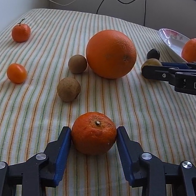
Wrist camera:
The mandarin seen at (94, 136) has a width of 3.6 cm.
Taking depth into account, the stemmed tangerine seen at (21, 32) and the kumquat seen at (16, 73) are 10.8 cm apart.
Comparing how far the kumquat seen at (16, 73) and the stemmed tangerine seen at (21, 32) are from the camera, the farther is the stemmed tangerine.
